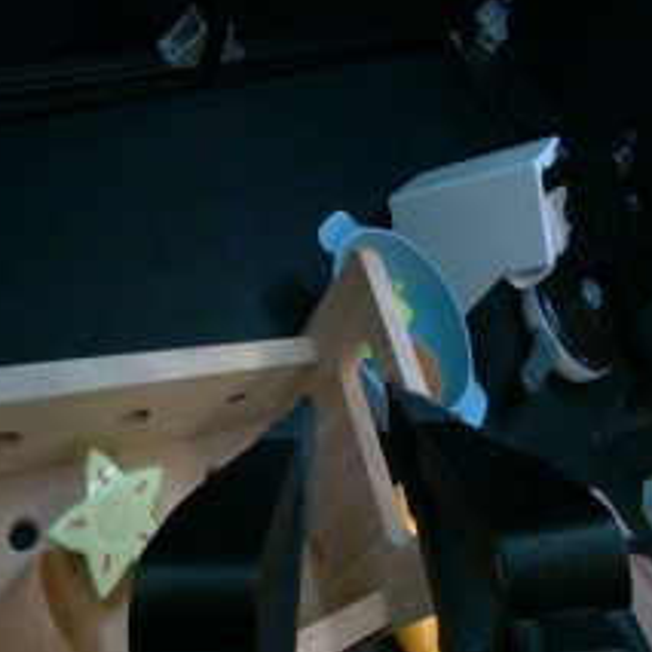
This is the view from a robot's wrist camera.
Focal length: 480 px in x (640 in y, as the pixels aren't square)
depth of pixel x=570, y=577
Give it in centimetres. 6.9 cm
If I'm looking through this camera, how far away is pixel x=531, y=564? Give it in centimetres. 7.0 cm
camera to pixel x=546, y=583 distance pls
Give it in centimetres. 6.9 cm
